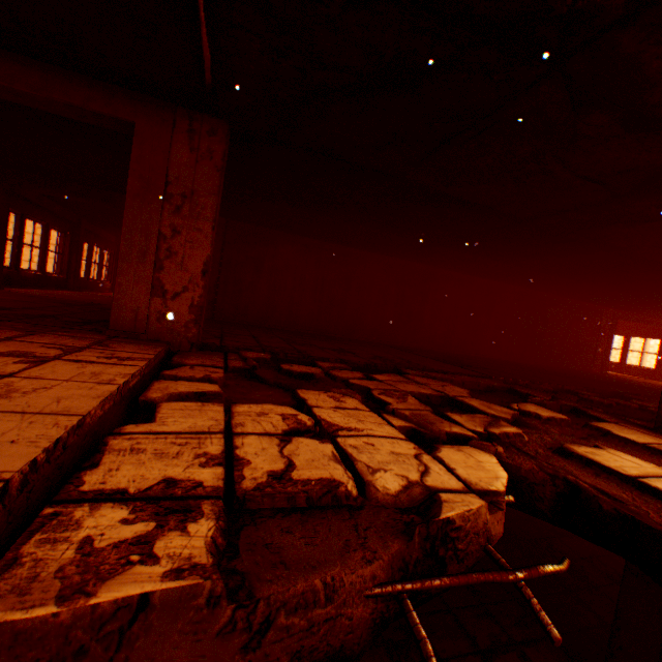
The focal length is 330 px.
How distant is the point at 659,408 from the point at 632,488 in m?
2.19

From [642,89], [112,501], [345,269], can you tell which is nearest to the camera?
[112,501]

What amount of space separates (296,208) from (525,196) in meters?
4.09

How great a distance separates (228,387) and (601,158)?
14.6 ft

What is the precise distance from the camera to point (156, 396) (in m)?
2.19

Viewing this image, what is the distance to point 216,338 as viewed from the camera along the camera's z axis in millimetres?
4902

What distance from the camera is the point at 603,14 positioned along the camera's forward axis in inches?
80.4

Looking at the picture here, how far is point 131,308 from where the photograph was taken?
12.3ft

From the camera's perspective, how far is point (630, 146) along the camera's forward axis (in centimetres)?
326

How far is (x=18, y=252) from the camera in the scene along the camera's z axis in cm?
891

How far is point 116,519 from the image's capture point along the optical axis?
3.27ft

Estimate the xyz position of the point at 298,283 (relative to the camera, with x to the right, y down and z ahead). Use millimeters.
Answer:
(-921, -1331, 9359)

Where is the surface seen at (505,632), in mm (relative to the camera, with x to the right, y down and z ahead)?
(2207, 3818, 4191)

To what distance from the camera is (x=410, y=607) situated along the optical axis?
1.05 meters

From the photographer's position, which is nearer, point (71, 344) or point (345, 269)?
point (71, 344)

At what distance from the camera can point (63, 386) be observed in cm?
181

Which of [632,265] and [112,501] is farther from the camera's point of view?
[632,265]

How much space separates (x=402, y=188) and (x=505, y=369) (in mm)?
5025

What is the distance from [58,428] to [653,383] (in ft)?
56.5

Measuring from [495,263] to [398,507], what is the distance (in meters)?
8.74

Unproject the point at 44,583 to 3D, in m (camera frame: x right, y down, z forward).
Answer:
(-0.66, 0.58, 0.76)

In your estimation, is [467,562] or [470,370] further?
[470,370]

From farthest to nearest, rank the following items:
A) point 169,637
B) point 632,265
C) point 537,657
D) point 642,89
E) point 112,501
point 632,265 > point 537,657 > point 642,89 > point 112,501 > point 169,637
